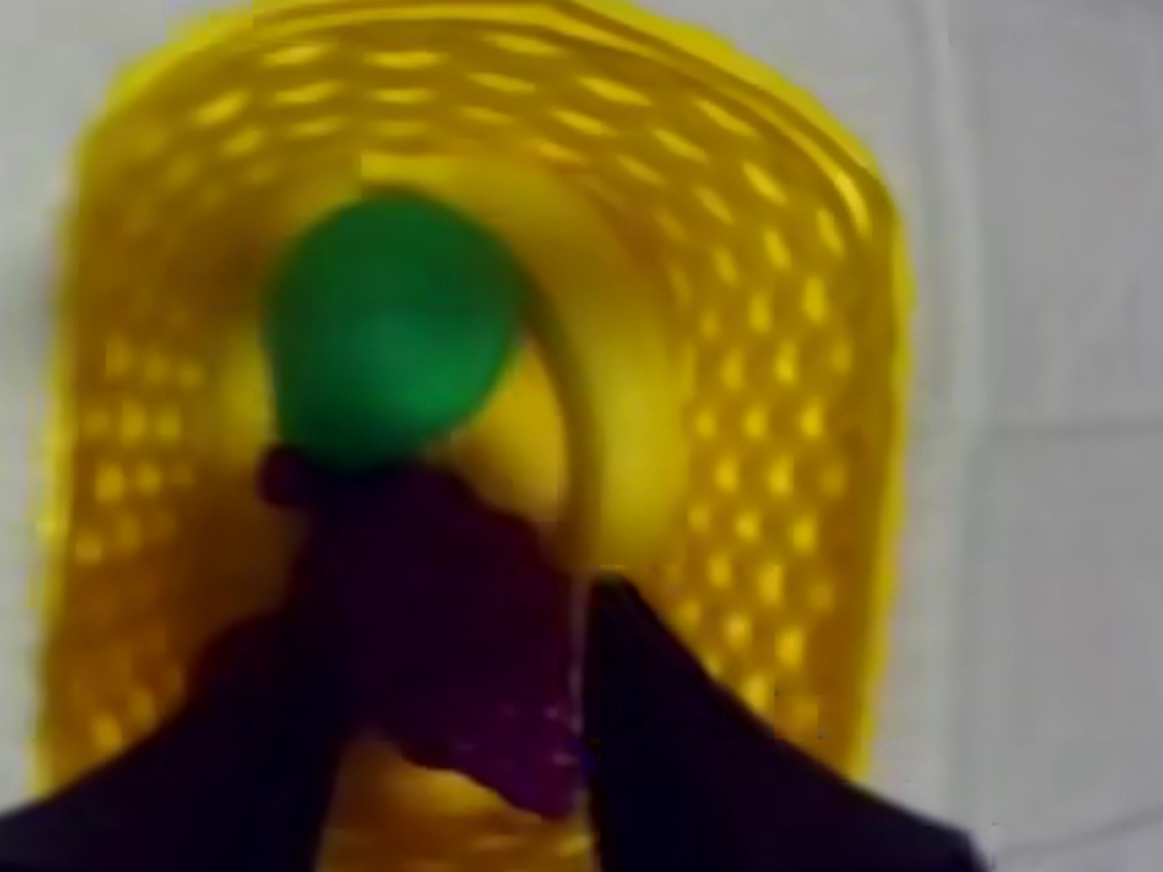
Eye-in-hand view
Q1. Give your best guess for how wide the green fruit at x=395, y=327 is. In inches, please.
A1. 2.4 in

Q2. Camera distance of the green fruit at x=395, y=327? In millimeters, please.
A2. 244 mm

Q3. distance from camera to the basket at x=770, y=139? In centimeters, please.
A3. 22.8 cm

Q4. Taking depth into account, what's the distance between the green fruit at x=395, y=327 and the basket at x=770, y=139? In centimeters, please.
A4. 9.6 cm

